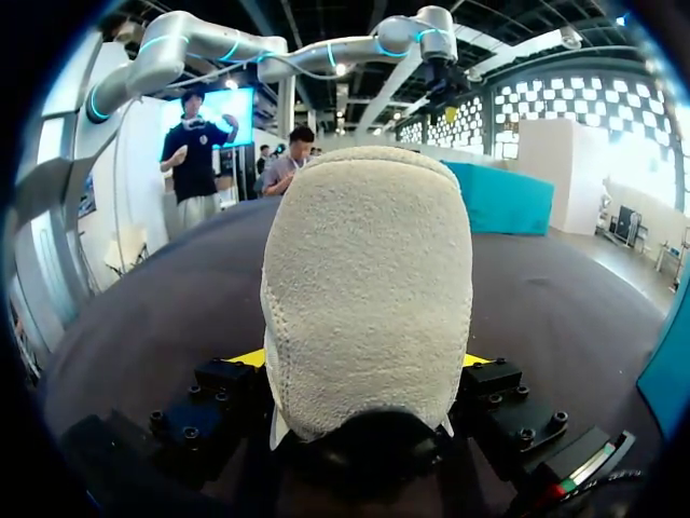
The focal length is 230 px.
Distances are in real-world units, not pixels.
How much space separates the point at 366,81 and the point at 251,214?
21.336 feet

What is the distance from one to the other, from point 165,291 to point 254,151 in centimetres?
493.0

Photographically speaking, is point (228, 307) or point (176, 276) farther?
point (176, 276)

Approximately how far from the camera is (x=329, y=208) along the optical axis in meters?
0.059

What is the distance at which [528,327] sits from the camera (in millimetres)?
163

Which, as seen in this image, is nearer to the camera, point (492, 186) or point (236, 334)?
point (236, 334)

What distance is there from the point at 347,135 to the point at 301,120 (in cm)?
156.7

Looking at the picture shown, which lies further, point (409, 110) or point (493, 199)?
point (409, 110)

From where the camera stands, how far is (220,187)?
327.3 cm

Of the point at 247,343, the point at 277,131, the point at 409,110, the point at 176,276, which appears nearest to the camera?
the point at 247,343

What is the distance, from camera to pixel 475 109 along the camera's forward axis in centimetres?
455.6

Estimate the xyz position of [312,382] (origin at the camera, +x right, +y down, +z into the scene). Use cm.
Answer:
(-1.3, 3.2, 5.5)

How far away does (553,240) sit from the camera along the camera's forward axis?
41.6cm

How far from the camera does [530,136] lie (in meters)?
3.476

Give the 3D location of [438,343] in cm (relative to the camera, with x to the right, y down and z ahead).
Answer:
(2.1, 2.2, 5.7)

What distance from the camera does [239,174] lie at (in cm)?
374.3

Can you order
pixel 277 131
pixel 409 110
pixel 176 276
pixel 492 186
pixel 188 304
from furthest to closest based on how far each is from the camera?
pixel 409 110
pixel 277 131
pixel 492 186
pixel 176 276
pixel 188 304

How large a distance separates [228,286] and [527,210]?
0.591 m

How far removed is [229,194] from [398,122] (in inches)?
216.67

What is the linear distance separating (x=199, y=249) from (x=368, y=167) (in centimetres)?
40.7

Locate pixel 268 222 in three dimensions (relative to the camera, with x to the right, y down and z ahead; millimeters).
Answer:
(-211, -98, 491)

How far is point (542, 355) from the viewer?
130 millimetres

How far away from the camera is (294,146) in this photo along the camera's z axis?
1.599 metres
